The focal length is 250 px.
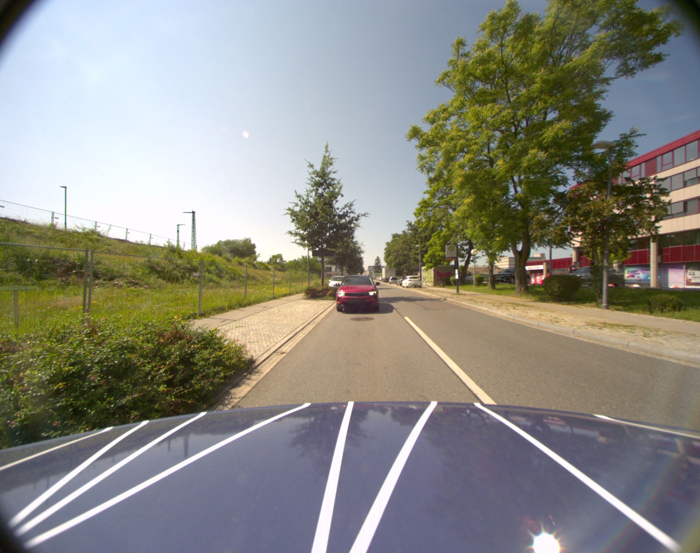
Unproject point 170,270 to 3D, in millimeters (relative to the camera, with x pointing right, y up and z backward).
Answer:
(-15368, 720, -20869)

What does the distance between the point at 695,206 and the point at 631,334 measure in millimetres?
43857

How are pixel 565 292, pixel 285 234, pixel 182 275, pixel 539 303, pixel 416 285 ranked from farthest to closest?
pixel 416 285, pixel 182 275, pixel 285 234, pixel 539 303, pixel 565 292

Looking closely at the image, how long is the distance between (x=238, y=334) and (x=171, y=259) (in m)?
20.9

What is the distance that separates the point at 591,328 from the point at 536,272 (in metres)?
64.9

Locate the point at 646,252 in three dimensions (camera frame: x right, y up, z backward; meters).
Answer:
(42.37, 3.78, -35.32)

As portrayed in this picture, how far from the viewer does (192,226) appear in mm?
58739

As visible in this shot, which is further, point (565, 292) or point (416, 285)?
point (416, 285)

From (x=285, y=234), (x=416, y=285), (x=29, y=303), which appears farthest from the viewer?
(x=416, y=285)

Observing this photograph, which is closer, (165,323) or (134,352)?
(134,352)

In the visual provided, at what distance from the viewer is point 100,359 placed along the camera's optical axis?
242 centimetres

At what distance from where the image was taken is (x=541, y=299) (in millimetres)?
12583

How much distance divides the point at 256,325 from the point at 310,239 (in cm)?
851

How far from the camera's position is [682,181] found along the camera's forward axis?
99.7 ft

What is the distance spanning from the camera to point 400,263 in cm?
5105

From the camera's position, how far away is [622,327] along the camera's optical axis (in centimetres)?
688

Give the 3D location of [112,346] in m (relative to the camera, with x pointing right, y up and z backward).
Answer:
(-3.18, -0.89, -3.27)

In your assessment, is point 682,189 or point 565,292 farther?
point 682,189

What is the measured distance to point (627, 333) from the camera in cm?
603

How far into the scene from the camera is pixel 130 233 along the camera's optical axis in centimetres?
2896

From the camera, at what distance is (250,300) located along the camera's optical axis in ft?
41.5

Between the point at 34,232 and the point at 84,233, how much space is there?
5.71 meters

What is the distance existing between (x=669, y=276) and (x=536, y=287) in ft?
108
